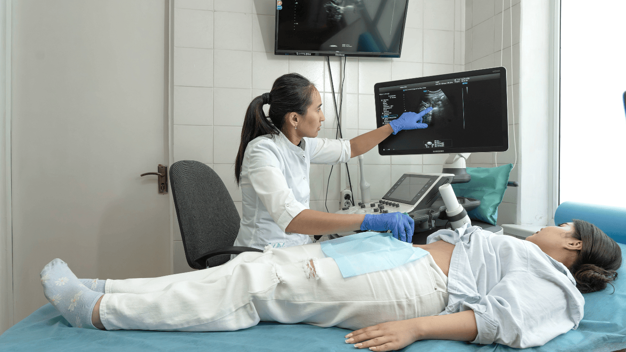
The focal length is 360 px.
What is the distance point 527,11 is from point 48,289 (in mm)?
2465

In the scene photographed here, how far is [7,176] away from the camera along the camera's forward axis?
2.04m

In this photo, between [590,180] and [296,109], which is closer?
[296,109]

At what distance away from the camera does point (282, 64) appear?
7.32ft

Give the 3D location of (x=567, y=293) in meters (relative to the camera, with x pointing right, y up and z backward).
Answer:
(0.71, -0.33, -1.02)

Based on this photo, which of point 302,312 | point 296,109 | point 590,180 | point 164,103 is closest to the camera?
point 302,312

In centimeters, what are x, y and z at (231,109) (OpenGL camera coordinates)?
(-49, 40, -218)

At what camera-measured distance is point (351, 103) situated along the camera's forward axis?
7.66 ft

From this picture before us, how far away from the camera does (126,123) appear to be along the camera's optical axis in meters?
2.22

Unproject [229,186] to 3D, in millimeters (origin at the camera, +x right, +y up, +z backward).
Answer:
(-506, -65, -2217)

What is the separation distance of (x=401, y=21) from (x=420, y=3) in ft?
0.98

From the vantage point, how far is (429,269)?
1085 mm

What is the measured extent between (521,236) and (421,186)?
26.3 inches

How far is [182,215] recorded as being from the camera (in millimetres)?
1424

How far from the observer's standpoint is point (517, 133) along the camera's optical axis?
6.63 feet

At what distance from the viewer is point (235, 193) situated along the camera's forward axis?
7.32ft

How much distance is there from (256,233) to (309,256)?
381 millimetres

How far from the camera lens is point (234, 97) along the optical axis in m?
2.19

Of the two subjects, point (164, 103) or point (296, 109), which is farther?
point (164, 103)

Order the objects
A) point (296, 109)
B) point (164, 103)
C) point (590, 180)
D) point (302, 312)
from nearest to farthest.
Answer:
1. point (302, 312)
2. point (296, 109)
3. point (590, 180)
4. point (164, 103)

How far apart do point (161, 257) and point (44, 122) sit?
1048 millimetres

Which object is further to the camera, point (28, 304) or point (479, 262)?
point (28, 304)

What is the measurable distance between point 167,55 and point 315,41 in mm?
919
